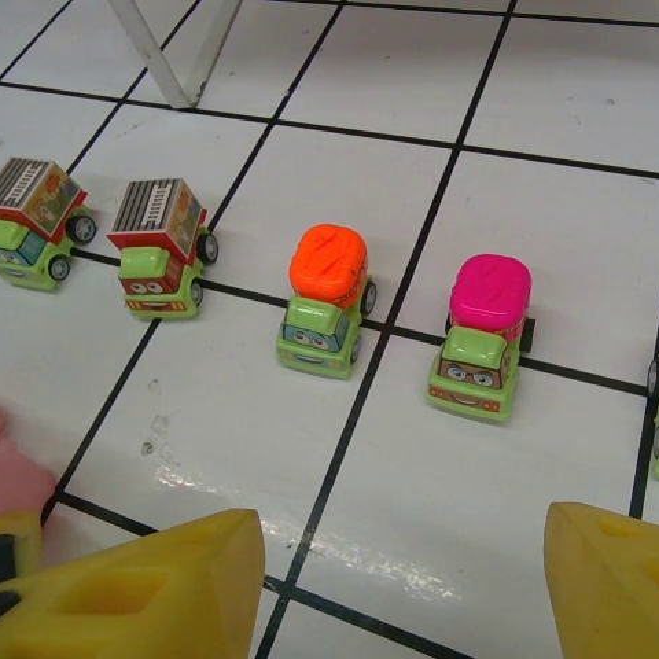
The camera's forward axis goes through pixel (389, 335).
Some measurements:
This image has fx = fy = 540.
1. State the position of the pink-topped truck relative to the fingertips of the gripper as x, y, z values in inches, with the camera axes being x right, y down, z forward.
1.0, -0.8, 3.3
2. In inches, what is the displacement from the camera's optical center to the orange-topped vehicle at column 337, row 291? Use the axes x right, y down, z forward.
-0.7, -0.6, 7.5
